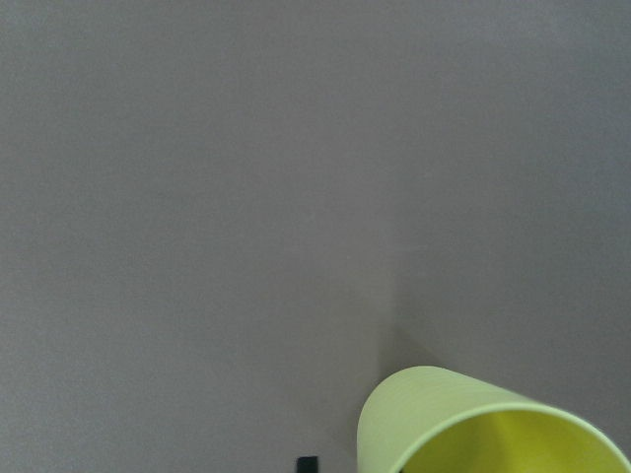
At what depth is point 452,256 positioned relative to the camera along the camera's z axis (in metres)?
0.202

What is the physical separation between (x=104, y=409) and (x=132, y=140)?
115mm

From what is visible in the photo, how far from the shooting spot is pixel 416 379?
180 millimetres

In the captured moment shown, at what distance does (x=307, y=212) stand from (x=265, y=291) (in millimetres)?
39

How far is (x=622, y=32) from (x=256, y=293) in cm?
20.4

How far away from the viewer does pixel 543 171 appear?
0.205 m

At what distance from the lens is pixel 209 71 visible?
19.9 cm

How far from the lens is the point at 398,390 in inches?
6.94

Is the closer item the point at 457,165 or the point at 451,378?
the point at 451,378

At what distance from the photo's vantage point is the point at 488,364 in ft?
0.662

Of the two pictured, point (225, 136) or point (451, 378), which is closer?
point (451, 378)

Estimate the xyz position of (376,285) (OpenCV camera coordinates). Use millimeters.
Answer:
(26, 20, 200)

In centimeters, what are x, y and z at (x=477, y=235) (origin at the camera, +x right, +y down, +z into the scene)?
(7.2, -0.2, 20.3)

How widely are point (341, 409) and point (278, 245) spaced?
76 mm

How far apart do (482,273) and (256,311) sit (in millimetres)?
101

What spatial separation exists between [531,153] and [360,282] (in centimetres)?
9.6

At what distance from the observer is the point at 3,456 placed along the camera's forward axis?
191 millimetres

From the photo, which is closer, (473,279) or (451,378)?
(451,378)

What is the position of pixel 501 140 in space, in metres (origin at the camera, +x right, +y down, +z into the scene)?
(0.083, -0.044, 0.205)

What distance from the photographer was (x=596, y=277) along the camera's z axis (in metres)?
0.205

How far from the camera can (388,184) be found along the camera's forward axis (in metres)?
0.202
